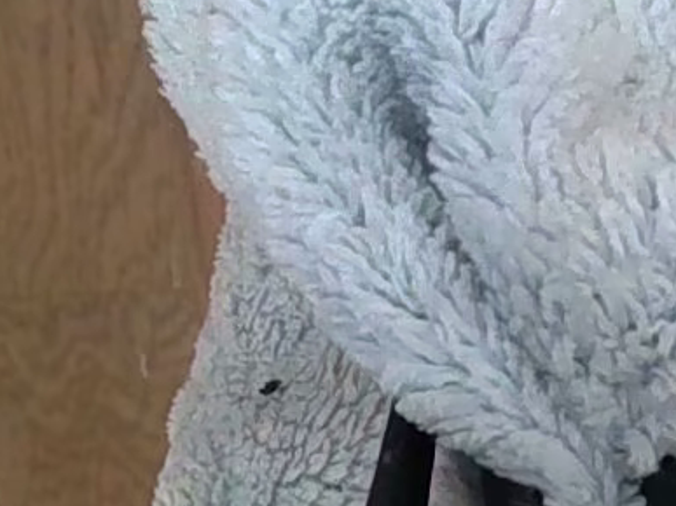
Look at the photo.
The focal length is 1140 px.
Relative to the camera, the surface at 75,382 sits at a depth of 20.5 inches.
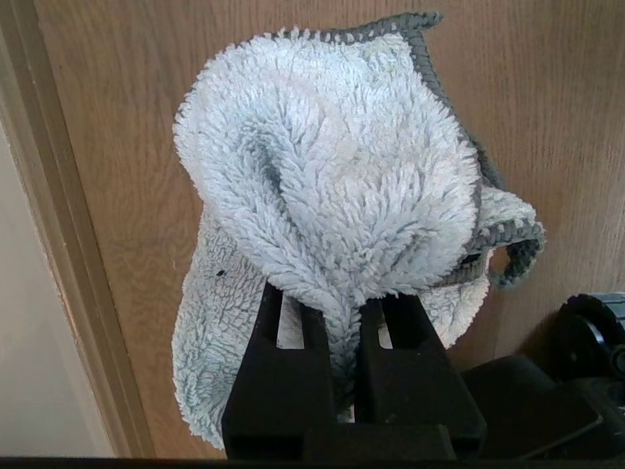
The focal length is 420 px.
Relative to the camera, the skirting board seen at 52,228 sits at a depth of 16.6 inches.
